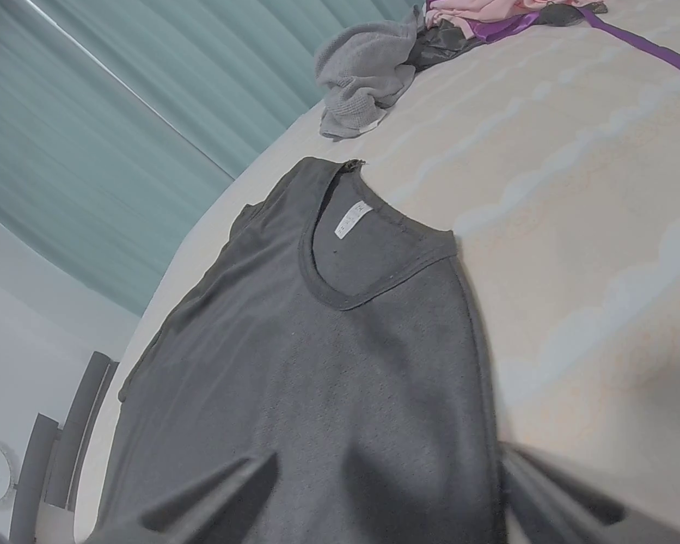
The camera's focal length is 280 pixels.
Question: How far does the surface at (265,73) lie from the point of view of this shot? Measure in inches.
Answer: 52.6 inches.

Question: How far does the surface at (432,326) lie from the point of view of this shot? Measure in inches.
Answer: 4.4 inches.

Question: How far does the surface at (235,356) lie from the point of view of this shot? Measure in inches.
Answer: 8.1 inches.

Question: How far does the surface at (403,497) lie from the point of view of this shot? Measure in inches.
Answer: 2.8 inches.

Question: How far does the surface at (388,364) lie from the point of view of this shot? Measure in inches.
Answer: 4.5 inches.

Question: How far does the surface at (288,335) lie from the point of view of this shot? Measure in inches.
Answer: 6.8 inches.

